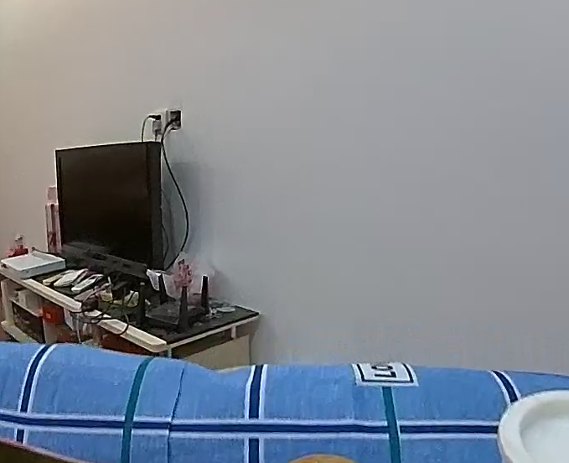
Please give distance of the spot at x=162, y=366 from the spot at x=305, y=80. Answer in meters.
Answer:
Somewhere around 1.259m.
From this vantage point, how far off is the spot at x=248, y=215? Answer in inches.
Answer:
It's about 64.4in away.
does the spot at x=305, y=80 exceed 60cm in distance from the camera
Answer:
Yes
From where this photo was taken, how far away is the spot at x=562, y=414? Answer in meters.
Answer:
Approximately 0.197m.
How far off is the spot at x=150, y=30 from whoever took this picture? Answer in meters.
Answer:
About 1.935m.
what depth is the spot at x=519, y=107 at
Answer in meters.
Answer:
I'd estimate 1.055m.
